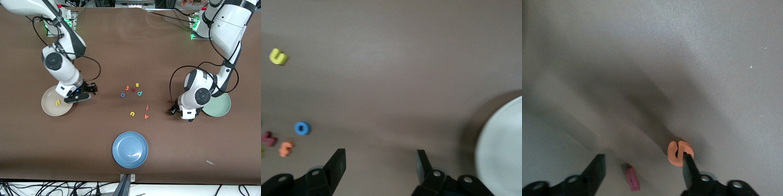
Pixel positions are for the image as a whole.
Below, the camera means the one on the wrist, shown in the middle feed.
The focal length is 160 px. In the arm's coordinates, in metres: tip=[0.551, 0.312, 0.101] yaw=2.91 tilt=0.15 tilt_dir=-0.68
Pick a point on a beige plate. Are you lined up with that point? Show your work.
Beige plate: pixel (502, 151)
Spot straight below the gripper: (394, 130)
Error right in the picture ≈ 0.169 m
Error up in the picture ≈ -0.028 m
Picture right, in the arm's axes = (cos(yaw), sin(yaw)) = (cos(2.91), sin(2.91)) = (-0.973, 0.230)
Picture up, in the arm's axes = (-sin(yaw), cos(yaw)) = (-0.230, -0.973)
Move = error right · picture right + error up · picture up = 0.169 · (-0.973, 0.230) + (-0.028) · (-0.230, -0.973) = (-0.158, 0.066) m
Goal = tip + move = (0.551, 0.312) + (-0.158, 0.066) = (0.393, 0.378) m
Distance to move = √((-0.158)² + 0.066²) = 0.171 m
Lined up (within 0.02 m)? 0.171 ≥ 0.02, so no
